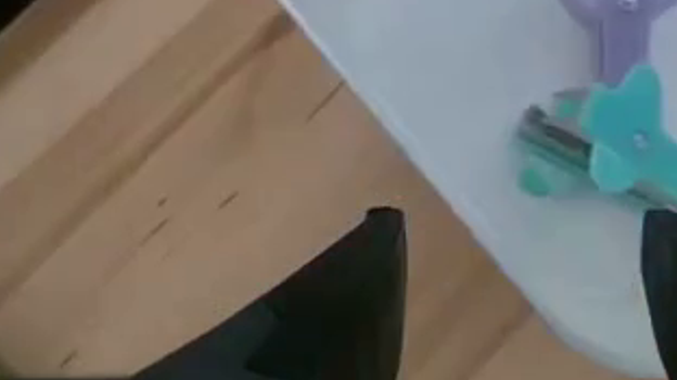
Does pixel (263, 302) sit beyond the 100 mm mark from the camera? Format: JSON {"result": false}
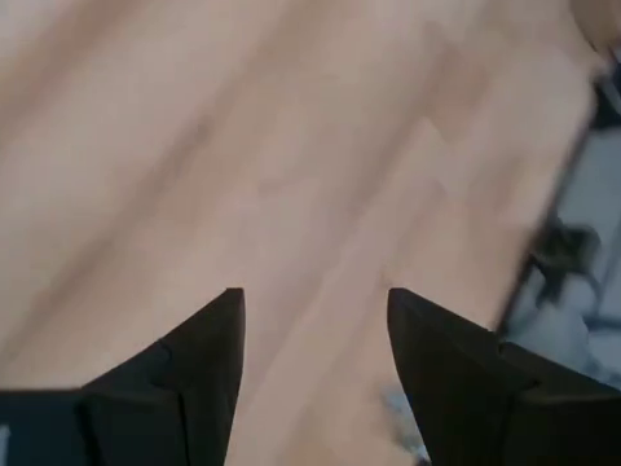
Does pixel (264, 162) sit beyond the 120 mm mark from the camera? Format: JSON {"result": true}
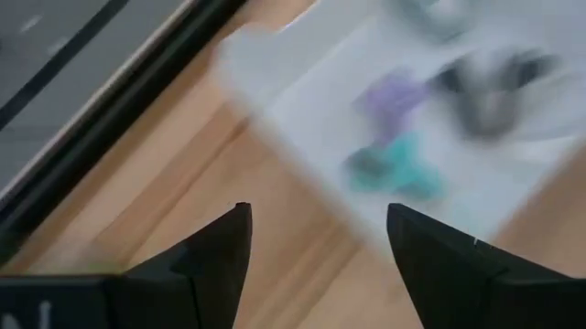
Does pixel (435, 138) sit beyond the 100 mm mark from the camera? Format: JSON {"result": true}
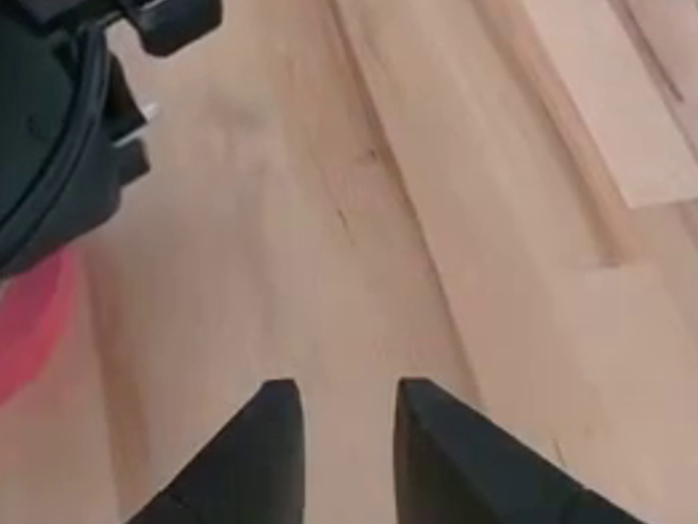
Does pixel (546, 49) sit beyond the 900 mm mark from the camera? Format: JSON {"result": false}
